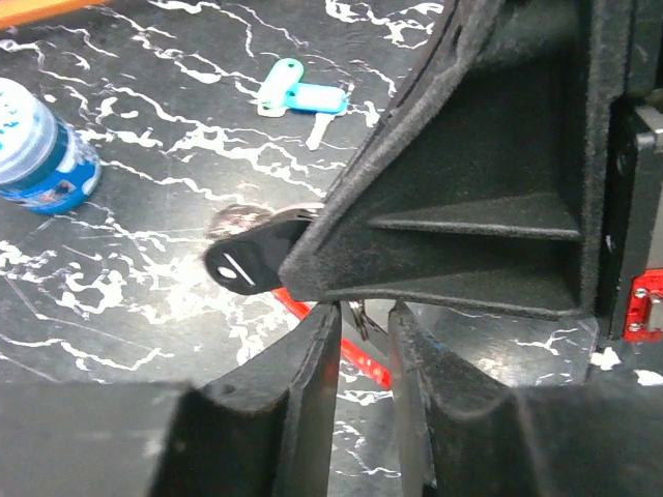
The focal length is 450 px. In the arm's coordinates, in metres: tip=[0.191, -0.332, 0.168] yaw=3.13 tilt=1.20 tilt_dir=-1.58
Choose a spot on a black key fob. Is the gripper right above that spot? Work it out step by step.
Black key fob: at (244, 256)
Where the gripper would land: (362, 306)
Offset right in the image ≈ -0.035 m
Offset up in the image ≈ 0.010 m
Image right, in the arm's axes = (cos(yaw), sin(yaw)) = (cos(3.13), sin(3.13)) = (-1.000, 0.012)
Image up, in the arm's axes = (-sin(yaw), cos(yaw)) = (-0.012, -1.000)
Move = offset right × image right + offset up × image up = -0.035 × (-1.000, 0.012) + 0.010 × (-0.012, -1.000) = (0.035, -0.010) m
Target = tip + move = (0.191, -0.332) + (0.035, -0.010) = (0.226, -0.342) m
Length of the move = √(0.035² + (-0.010)²) = 0.036 m
Lined up (within 0.02 m)? 0.036 ≥ 0.02, so no
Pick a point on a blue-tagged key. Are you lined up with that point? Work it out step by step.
Blue-tagged key: at (321, 98)
Where the gripper would land: (362, 306)
Offset right in the image ≈ -0.035 m
Offset up in the image ≈ 0.188 m
Image right, in the arm's axes = (cos(yaw), sin(yaw)) = (cos(3.13), sin(3.13)) = (-1.000, 0.012)
Image up, in the arm's axes = (-sin(yaw), cos(yaw)) = (-0.012, -1.000)
Move = offset right × image right + offset up × image up = -0.035 × (-1.000, 0.012) + 0.188 × (-0.012, -1.000) = (0.033, -0.188) m
Target = tip + move = (0.191, -0.332) + (0.033, -0.188) = (0.224, -0.520) m
Length of the move = √(0.033² + (-0.188)²) = 0.191 m
Lined up (within 0.02 m)? 0.191 ≥ 0.02, so no
